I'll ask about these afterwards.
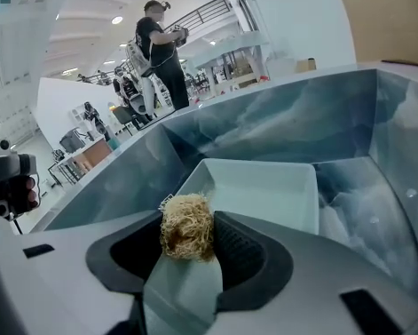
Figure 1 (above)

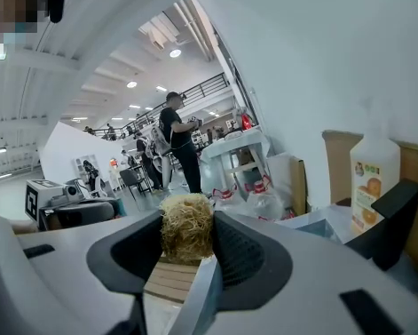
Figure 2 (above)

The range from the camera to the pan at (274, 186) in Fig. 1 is 174 mm.
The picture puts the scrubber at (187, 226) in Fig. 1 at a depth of 92 mm.
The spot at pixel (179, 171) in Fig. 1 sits 259 mm from the camera.
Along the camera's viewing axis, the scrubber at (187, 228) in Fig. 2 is 102 mm out.
